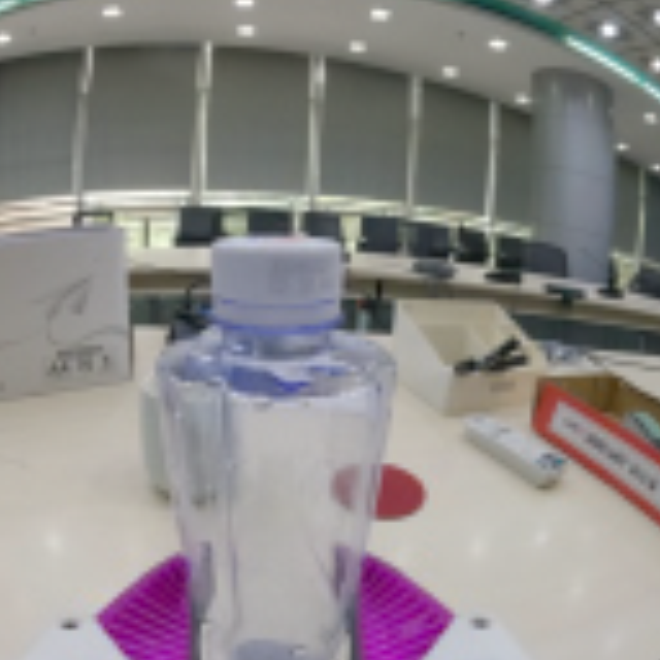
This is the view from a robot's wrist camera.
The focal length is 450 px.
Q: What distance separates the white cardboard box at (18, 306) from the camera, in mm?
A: About 478 millimeters.
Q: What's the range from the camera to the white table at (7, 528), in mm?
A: About 275 millimeters.
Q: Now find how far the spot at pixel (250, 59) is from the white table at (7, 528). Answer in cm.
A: About 551.2 centimeters.
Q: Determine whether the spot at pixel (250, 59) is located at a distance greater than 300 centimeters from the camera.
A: Yes.
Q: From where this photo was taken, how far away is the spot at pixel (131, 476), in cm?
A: About 38.3 centimeters.
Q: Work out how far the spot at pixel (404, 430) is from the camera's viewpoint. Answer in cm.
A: About 54.1 centimeters.
